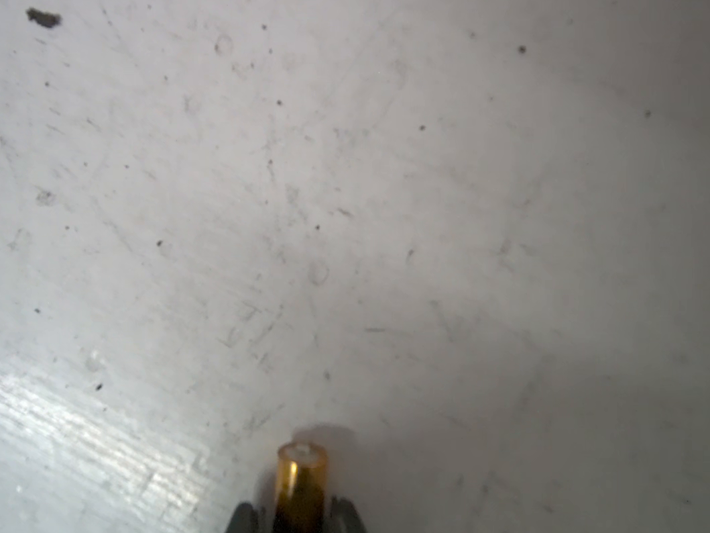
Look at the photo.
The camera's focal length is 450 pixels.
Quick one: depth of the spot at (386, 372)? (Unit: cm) 9.7
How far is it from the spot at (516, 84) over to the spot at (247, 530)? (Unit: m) 0.097
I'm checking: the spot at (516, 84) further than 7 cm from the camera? yes
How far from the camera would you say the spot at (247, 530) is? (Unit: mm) 81
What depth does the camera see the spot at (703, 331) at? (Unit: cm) 10.1
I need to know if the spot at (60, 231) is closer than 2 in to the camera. no
